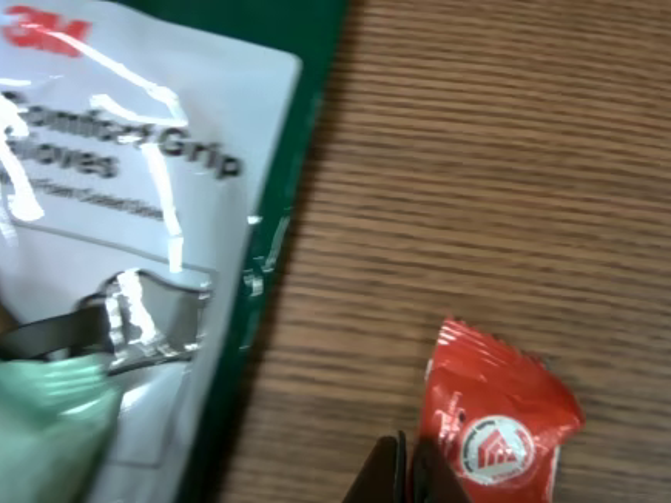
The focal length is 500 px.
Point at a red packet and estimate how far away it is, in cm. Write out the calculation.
Location: (500, 415)
Edge pixels: (421, 415), (556, 464)
Size in the image = sqrt((556 - 421)**2 + (464 - 415)**2) = 144 px
Real size ~ 2.8 cm
Depth = focal length * real size / size in the image = 500 * 2.8 / 144 = 9.7 cm
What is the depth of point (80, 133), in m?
0.099
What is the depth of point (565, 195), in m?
0.111
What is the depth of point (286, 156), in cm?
10.5
